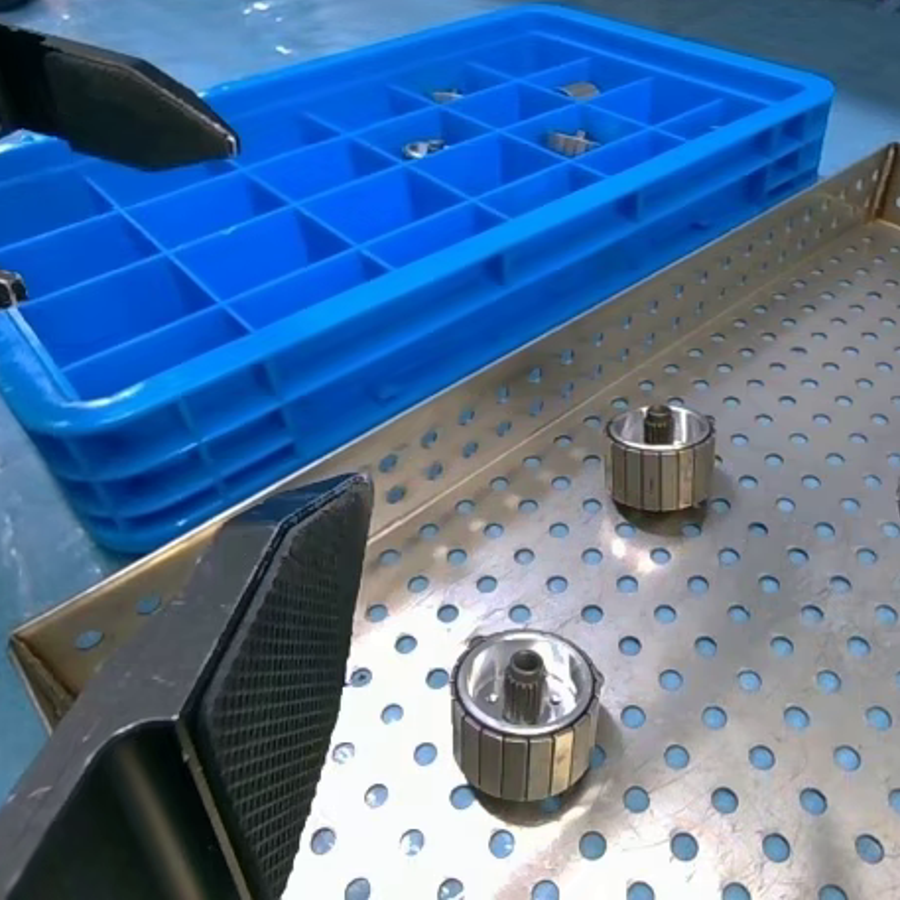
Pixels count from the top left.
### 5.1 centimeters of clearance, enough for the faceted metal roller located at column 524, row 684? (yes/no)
Yes

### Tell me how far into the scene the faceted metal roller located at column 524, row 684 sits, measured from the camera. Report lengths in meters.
0.174 meters

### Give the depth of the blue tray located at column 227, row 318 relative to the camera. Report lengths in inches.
10.8 inches

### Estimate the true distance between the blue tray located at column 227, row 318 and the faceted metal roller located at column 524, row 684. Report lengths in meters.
0.177 meters

